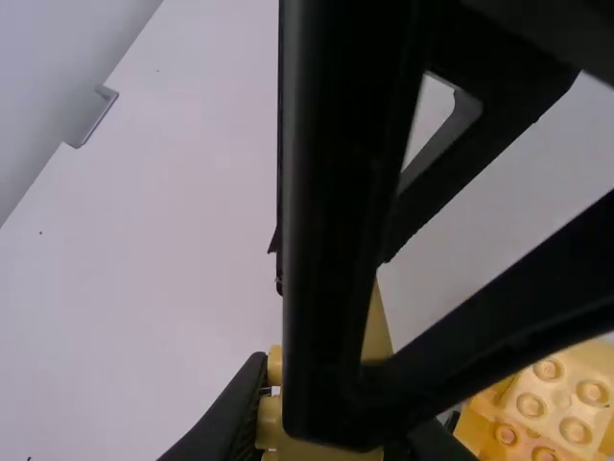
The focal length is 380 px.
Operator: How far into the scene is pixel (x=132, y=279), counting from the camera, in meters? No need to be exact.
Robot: 0.27 m
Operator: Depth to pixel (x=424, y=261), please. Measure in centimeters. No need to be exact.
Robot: 21 cm
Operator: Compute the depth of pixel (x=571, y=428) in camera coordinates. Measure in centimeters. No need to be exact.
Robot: 14 cm
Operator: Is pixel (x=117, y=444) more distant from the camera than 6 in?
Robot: yep
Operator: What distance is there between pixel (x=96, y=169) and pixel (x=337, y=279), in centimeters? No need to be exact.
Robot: 35 cm
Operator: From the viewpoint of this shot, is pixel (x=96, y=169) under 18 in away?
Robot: yep
